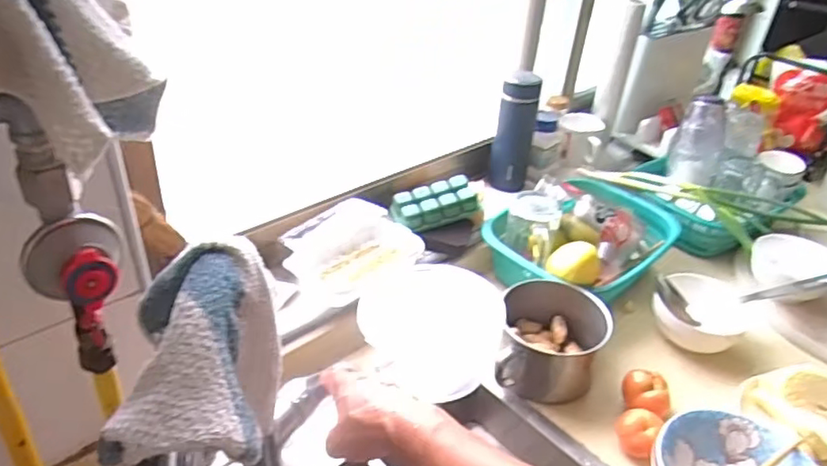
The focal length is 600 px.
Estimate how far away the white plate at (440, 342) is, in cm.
79.0
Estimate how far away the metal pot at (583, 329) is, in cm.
78.2
